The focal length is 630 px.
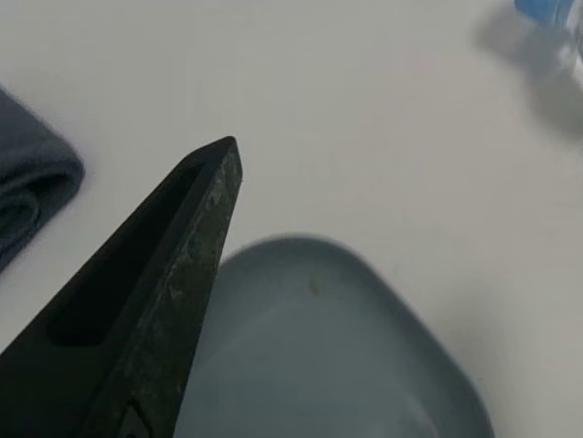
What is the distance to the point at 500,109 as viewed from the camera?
24.7 cm

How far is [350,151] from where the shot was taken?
26.7 centimetres

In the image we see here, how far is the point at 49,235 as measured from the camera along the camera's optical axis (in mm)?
312

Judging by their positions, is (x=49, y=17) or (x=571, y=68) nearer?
(x=571, y=68)

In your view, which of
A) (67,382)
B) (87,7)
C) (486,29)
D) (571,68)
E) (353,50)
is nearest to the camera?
(67,382)

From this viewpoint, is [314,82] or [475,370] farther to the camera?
[314,82]

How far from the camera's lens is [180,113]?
309mm

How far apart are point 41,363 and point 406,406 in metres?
0.164

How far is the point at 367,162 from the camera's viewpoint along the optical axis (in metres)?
0.263

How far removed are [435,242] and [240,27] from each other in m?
0.151

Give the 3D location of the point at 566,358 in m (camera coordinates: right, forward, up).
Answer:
(0.095, 0.208, -0.049)

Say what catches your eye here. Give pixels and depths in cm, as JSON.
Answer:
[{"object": "flat grey-blue dish", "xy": [325, 392], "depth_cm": 23.4}]

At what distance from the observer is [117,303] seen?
9.1 centimetres

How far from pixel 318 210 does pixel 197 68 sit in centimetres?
10.4

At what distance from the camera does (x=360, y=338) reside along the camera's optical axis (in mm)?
234

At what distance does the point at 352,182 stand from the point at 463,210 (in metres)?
0.049

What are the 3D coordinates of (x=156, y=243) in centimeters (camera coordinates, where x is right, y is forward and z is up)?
(-1.9, 10.0, -0.3)

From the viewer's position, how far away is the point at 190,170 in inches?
4.52
